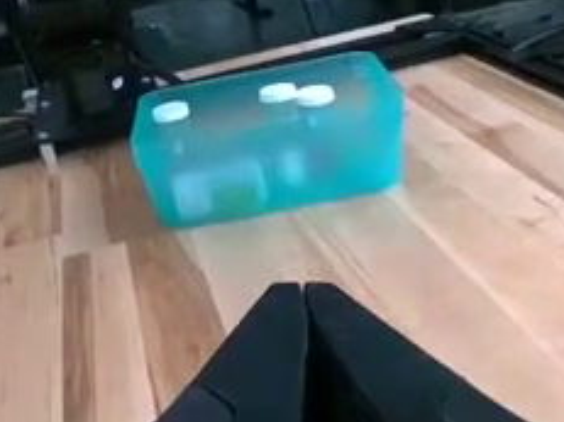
**For my depth test, please say which of the surface at (15, 132) and the surface at (98, 220) is the farther object.**
the surface at (15, 132)

**Does the surface at (169, 330) lie beyond 89 centimetres of the camera? (yes/no)**
no

**Measure the straight-line distance from the surface at (98, 232) to the surface at (98, 220). In cm, please.**
2 centimetres

**How much larger is the depth of the surface at (487, 76) than that of the surface at (98, 232) in cm?**
16 centimetres

**distance camera the surface at (316, 376)
In cm, please.**
9 centimetres

**How far is the surface at (40, 164) from me, looking through this camera in cm?**
68 centimetres

